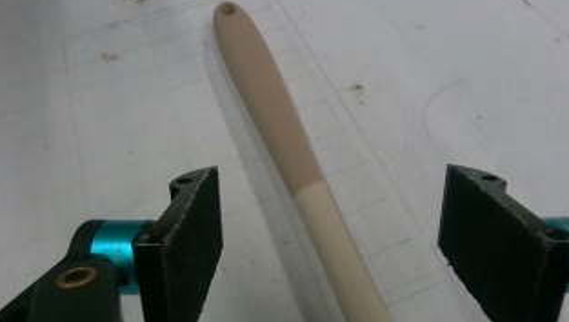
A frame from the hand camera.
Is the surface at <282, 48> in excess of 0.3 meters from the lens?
No
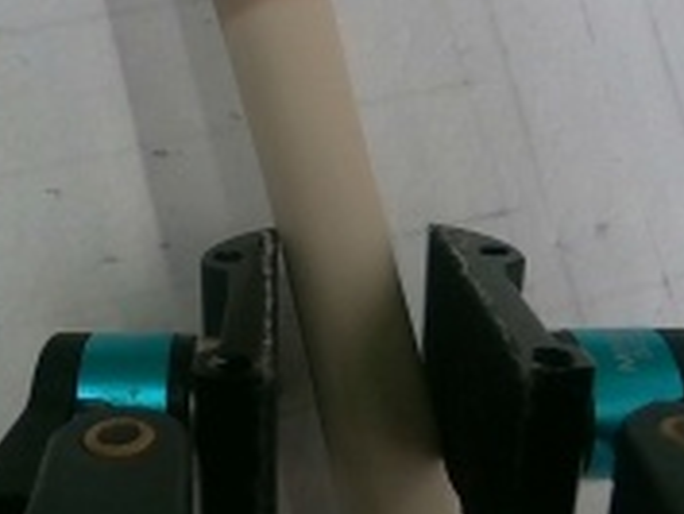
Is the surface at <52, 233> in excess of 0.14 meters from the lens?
No
